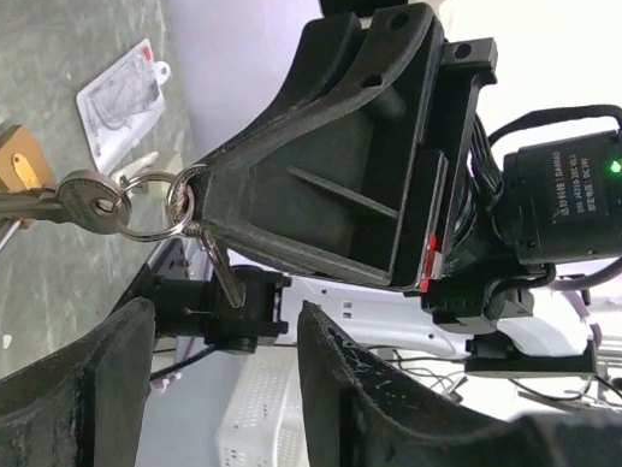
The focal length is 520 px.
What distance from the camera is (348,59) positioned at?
0.195 meters

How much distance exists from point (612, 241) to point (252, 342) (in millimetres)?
350

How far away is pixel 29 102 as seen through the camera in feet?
1.181

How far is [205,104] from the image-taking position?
2.433ft

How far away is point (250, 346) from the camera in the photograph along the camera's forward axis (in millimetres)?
513

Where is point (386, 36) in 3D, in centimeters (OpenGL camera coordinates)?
(2.6, 6.9, -18.9)

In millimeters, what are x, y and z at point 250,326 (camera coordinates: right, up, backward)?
(-60, -91, -504)

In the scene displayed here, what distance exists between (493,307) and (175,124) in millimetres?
469

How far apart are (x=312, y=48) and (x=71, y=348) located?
5.74 inches

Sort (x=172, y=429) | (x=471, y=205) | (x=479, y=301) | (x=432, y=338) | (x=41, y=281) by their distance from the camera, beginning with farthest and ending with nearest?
(x=172, y=429) > (x=432, y=338) > (x=41, y=281) > (x=479, y=301) > (x=471, y=205)

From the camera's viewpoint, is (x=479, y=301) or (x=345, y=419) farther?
(x=479, y=301)

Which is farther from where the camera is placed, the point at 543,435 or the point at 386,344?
the point at 386,344

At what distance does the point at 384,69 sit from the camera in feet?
0.581

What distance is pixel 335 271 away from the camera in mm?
166

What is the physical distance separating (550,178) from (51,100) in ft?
1.145

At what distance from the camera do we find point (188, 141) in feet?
2.264

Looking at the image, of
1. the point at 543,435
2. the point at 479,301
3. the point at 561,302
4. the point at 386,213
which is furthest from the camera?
the point at 561,302

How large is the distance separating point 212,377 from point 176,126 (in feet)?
1.266

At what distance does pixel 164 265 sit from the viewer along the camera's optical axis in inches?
23.14

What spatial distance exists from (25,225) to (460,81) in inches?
11.95

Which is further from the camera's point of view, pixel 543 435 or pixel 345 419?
pixel 345 419

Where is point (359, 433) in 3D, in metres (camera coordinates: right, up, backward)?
(0.006, -0.027, -0.070)

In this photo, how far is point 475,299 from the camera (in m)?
0.301
